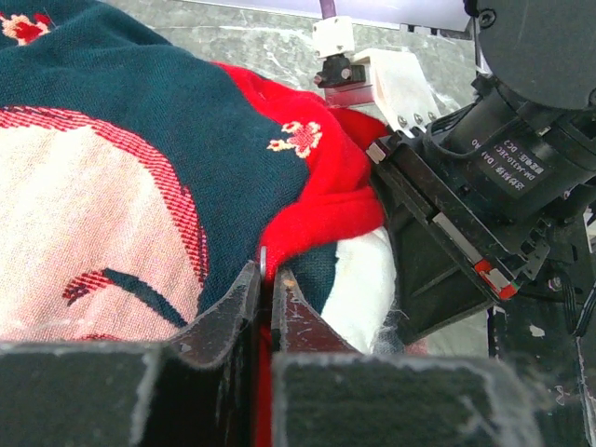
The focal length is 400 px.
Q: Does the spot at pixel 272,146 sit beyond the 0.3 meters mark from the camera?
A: No
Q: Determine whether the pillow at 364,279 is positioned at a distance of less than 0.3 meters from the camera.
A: Yes
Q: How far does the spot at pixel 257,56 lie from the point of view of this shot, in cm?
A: Around 47.4 centimeters
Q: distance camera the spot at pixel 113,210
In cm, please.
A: Around 16.1 centimeters
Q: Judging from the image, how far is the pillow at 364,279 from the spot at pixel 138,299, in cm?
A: Around 9.6 centimeters
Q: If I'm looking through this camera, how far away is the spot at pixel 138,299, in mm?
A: Around 150 millimeters
